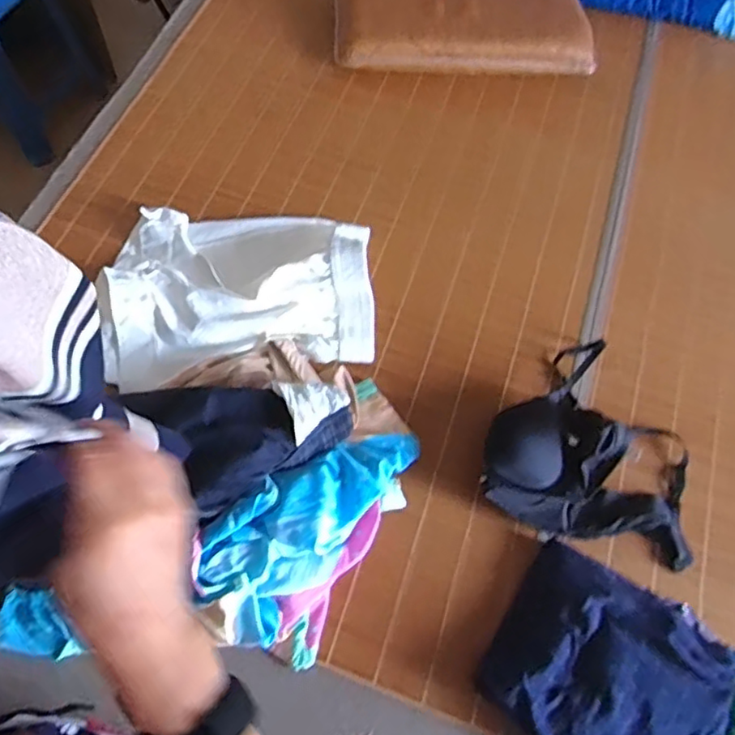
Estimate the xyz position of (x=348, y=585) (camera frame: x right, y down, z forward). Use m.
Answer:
(-0.025, 0.270, 0.780)

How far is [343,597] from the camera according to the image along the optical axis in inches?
30.60

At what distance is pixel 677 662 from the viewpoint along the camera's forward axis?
2.477ft

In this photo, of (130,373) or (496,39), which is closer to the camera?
(130,373)

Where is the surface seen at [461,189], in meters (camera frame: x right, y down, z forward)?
(0.161, -0.308, 1.063)

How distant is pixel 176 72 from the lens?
1.09 metres

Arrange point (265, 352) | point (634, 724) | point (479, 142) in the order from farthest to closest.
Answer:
point (479, 142)
point (265, 352)
point (634, 724)

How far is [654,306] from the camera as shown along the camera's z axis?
1009 mm

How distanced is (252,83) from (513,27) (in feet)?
1.66

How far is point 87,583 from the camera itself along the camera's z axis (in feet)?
0.97

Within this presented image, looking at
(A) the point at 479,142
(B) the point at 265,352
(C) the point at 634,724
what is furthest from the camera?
(A) the point at 479,142

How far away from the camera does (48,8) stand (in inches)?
56.35

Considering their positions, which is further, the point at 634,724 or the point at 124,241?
the point at 124,241

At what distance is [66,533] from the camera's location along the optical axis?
0.30 metres

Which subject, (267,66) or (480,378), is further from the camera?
(267,66)

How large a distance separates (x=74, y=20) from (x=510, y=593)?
5.298 feet

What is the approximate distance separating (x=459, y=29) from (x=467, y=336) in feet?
2.06

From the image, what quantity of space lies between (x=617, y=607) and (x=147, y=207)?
0.88 metres

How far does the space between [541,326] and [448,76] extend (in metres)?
0.53

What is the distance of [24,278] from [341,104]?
3.022 ft

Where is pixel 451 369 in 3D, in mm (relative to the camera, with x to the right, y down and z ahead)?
(122, 3, 907)

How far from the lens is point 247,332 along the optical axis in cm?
88.1

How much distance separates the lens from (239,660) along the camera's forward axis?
0.74m
